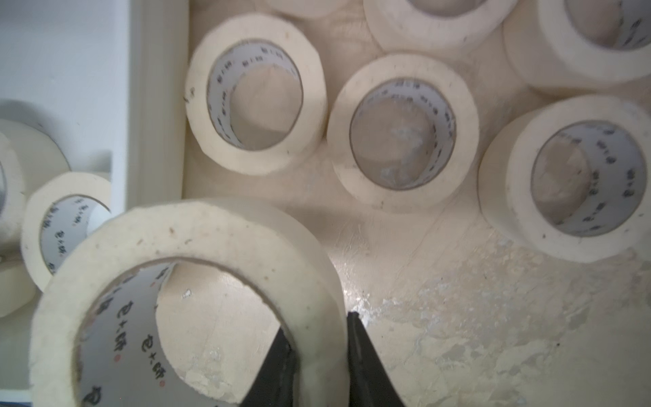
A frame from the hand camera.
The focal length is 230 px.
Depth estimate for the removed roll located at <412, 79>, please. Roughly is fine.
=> 7 in
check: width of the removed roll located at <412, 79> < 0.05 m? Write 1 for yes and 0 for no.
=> 0
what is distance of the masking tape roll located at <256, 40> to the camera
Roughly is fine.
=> 7 in
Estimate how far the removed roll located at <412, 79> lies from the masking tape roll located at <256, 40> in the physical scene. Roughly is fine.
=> 5 in
